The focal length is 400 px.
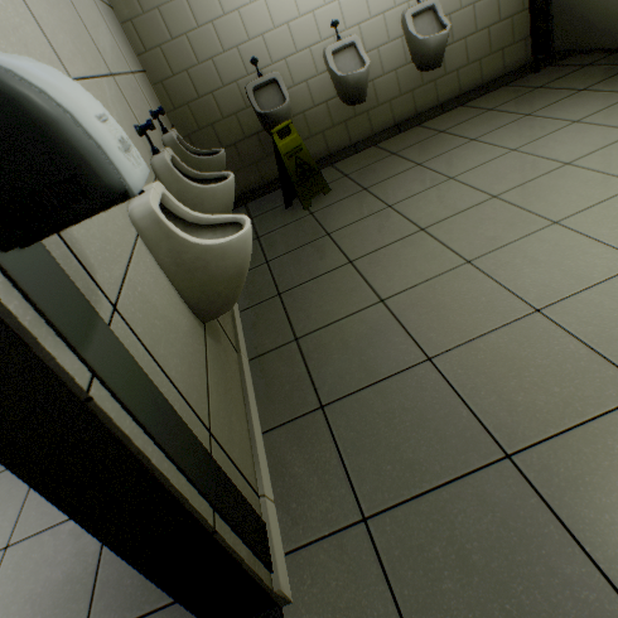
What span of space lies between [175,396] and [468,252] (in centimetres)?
178

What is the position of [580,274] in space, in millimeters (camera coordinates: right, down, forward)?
(1193, -160, 1855)

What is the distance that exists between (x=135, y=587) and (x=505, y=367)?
1.55 meters

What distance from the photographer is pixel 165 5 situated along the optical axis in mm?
3183

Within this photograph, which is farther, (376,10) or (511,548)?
(376,10)

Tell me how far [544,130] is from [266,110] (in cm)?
234

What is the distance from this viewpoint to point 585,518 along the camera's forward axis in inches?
46.1

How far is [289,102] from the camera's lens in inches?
141

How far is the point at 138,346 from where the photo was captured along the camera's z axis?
3.16 ft

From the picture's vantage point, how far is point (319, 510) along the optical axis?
4.67 ft

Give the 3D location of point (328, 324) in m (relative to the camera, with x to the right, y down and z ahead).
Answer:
(0.10, 0.08, 2.17)

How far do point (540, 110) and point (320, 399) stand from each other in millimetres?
3238

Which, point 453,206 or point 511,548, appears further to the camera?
point 453,206

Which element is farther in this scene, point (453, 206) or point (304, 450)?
point (453, 206)

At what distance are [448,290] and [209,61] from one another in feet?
9.90

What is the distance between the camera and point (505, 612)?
1076 mm

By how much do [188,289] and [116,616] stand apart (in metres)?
1.12

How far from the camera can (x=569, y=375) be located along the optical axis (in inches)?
59.2

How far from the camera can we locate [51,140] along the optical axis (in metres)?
0.54

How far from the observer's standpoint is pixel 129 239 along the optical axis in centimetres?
121

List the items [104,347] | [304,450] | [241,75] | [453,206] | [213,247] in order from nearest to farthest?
[104,347]
[213,247]
[304,450]
[453,206]
[241,75]

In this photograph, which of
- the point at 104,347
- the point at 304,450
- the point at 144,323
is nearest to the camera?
the point at 104,347

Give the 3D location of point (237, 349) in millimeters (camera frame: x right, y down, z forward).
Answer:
(-378, 209, 2104)
